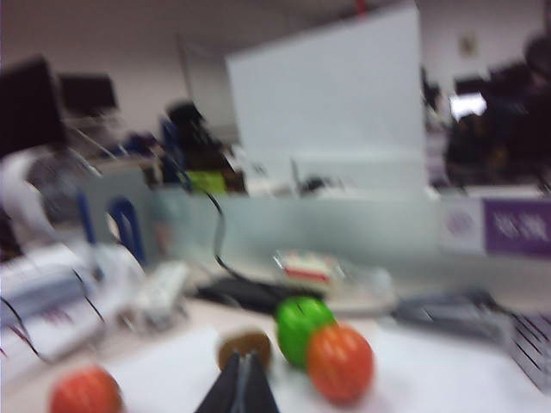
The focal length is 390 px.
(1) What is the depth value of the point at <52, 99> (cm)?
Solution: ~127.2cm
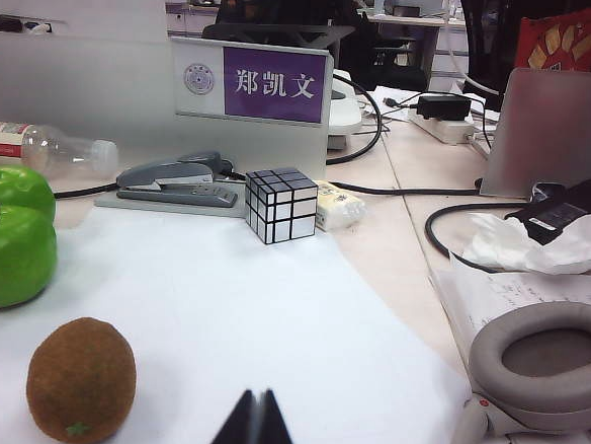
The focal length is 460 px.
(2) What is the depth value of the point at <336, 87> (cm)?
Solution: ~86.2cm
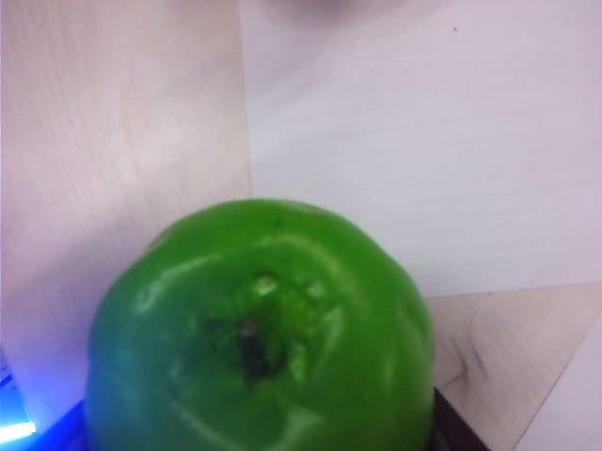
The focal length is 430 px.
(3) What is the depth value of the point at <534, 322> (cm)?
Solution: ~13.9cm
